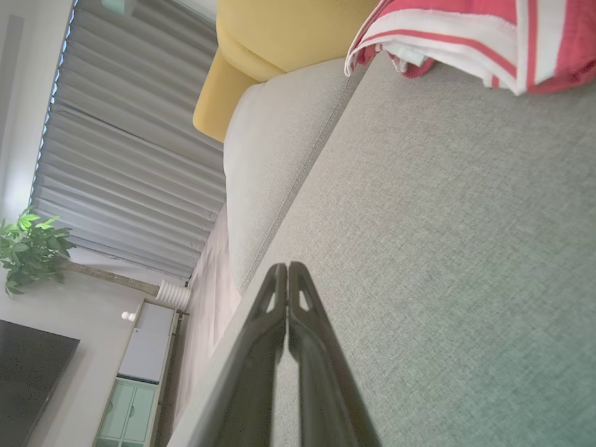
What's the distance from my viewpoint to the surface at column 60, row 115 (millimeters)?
About 3162 mm from the camera.
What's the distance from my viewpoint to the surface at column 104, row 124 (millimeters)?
About 3280 mm from the camera.
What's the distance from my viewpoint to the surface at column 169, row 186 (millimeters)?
About 3657 mm from the camera.
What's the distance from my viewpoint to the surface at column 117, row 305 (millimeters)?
About 3126 mm from the camera.
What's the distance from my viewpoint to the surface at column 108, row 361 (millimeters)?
About 2518 mm from the camera.
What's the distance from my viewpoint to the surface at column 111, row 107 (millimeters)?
About 3242 mm from the camera.
